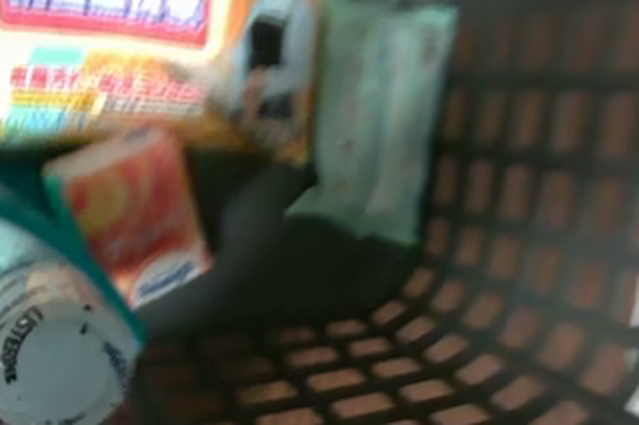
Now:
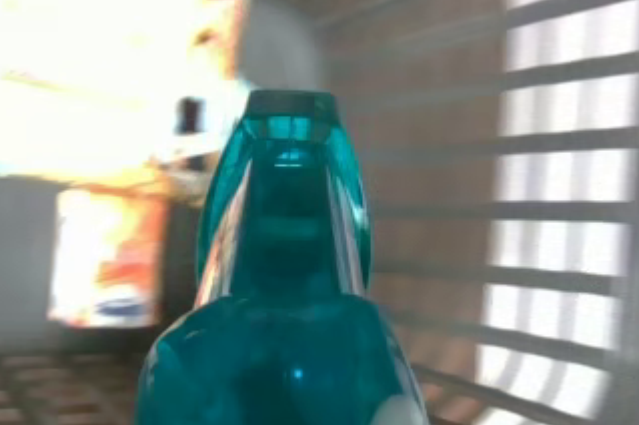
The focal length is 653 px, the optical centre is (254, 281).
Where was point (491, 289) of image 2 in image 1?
out of view
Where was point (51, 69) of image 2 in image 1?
[72, 1]
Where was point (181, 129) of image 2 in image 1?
[251, 61]
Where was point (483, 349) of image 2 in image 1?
out of view
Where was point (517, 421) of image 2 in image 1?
out of view
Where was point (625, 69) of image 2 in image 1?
out of view
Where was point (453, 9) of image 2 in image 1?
out of view
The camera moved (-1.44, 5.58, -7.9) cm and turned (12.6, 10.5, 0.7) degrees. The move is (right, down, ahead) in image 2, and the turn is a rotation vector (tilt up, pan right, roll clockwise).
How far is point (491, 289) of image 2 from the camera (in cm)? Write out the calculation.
Same point in image 1: out of view, so can't triangulate
Estimated depth: about 35.2 cm
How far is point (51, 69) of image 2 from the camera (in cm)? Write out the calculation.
Same point in image 1: (72, 1)
Lens distortion: small
Without the rotation = (72, 1) rotated by (-12.6, -10.5, -0.7) degrees = (-51, 149)
Disparity in x = -51 - 51 = -102 px
Pixels from centre = -51 - 254 = -305 px
Depth = (focal length * move right - pixels from centre * move ahead) / disparity = (653 * (-1.44) - (-305) * (-7.9)) / (-102) = (-940.32 - 2409.5) / (-102) = -3349.82 / (-102) = 32.8 cm
